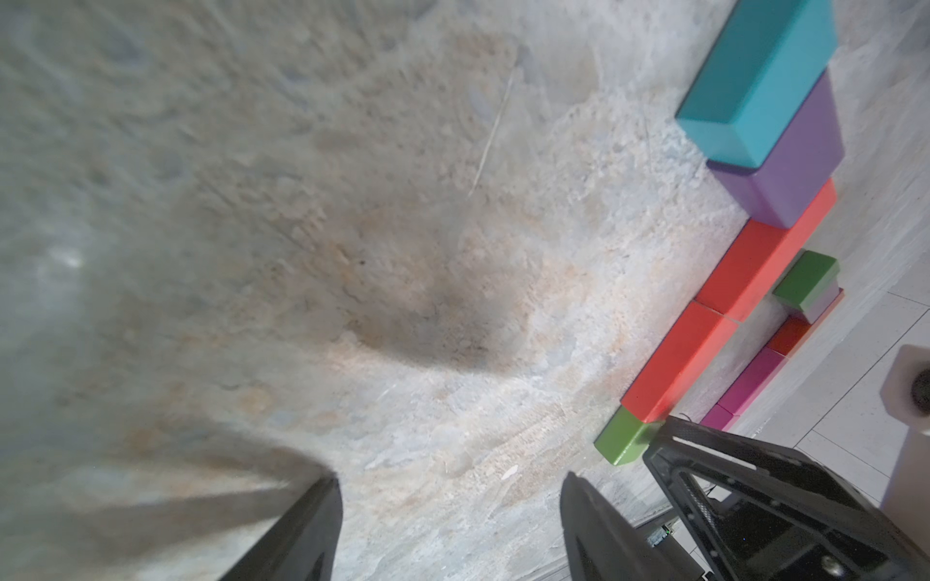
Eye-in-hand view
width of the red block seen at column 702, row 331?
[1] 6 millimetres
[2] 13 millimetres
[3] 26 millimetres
[3] 26 millimetres
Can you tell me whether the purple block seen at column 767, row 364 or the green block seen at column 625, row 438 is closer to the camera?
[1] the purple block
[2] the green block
[2] the green block
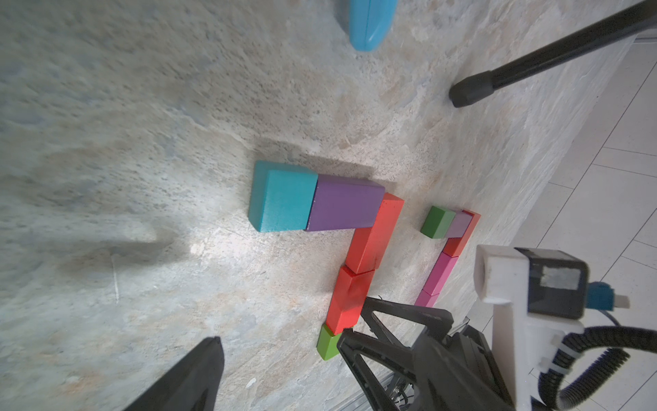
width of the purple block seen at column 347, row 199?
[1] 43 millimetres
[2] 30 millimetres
[2] 30 millimetres
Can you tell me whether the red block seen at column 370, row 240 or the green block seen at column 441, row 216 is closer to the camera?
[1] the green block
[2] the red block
[2] the red block
